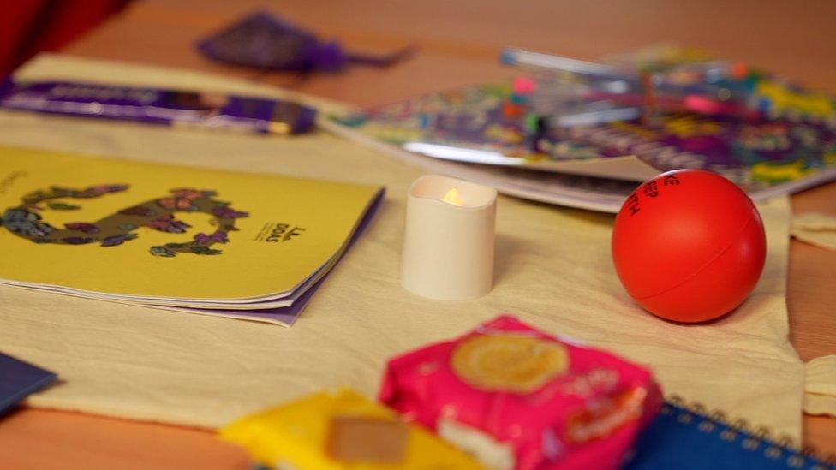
> What's the depth of the yellow foil wrapper at (337,430) in this frame?
[A] 879 millimeters [B] 277 millimeters [C] 494 millimeters [D] 156 millimeters
C
> What's the camera's distance to the white flameless candle at (449,239)?
[A] 626 millimeters [B] 381 millimeters
A
> nearer the camera? point (825,251) or point (25,306)
[A] point (25,306) [B] point (825,251)
A
> What's the 3D distance the white flameless candle at (449,239) to the red stress ball at (688,245)?
[A] 98 millimeters [B] 17 millimeters [C] 30 millimeters [D] 54 millimeters
A
> What's the length of the vector from the yellow foil wrapper at (337,430) to point (302,340)?
[A] 16 millimeters [B] 111 millimeters [C] 58 millimeters [D] 31 millimeters
B
> Say whether the red stress ball at (688,245) is located less than 300 millimeters from the camera that shot this.
[A] No [B] Yes
A
